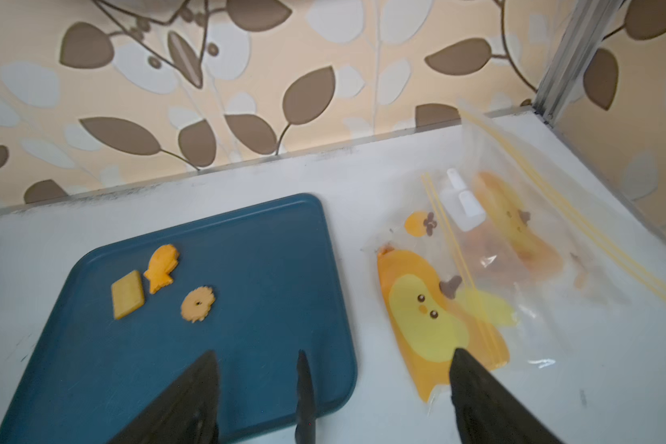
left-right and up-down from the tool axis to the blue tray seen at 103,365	left: 27 centimeters, down: 20 centimeters
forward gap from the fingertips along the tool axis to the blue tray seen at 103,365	15 centimeters
